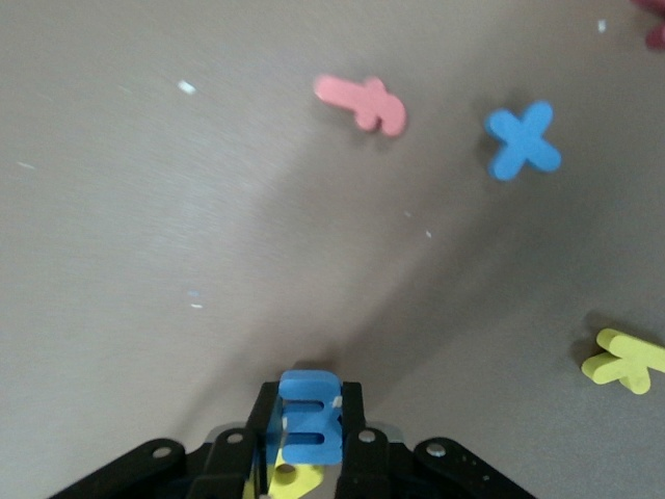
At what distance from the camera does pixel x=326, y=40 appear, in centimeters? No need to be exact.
15 cm
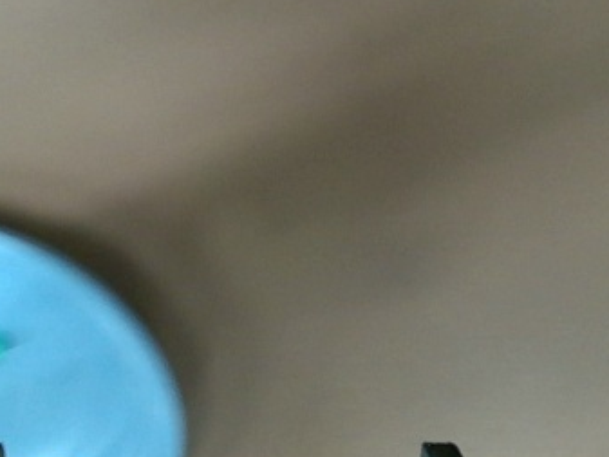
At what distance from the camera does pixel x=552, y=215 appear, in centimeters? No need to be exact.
28 cm
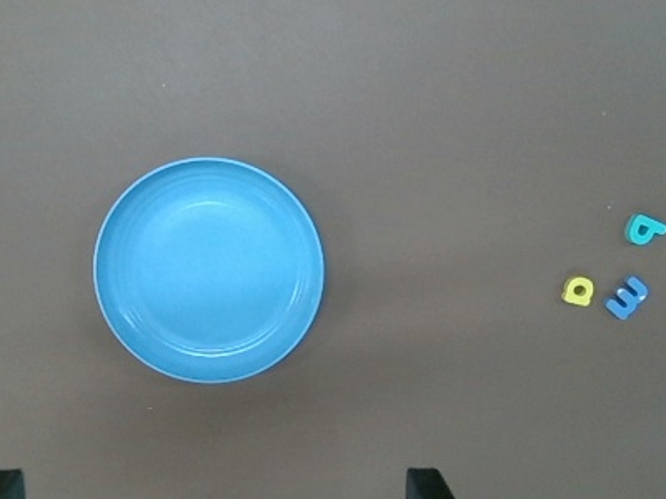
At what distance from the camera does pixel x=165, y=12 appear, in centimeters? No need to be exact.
53 cm
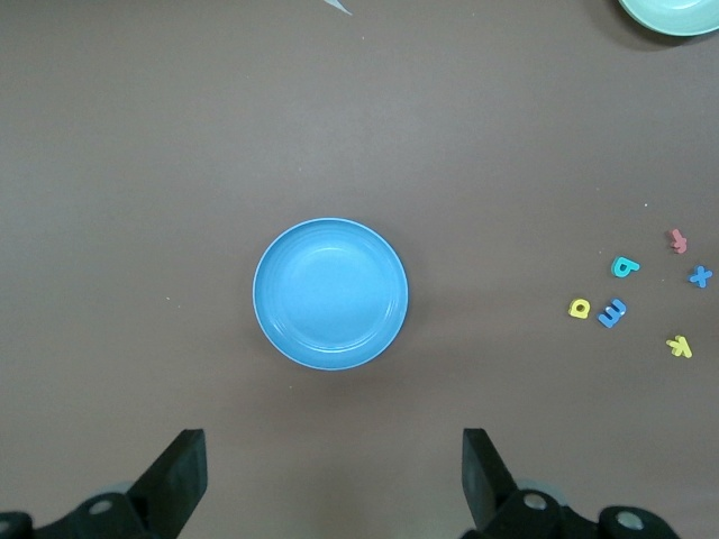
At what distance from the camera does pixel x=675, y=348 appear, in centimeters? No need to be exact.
59 cm
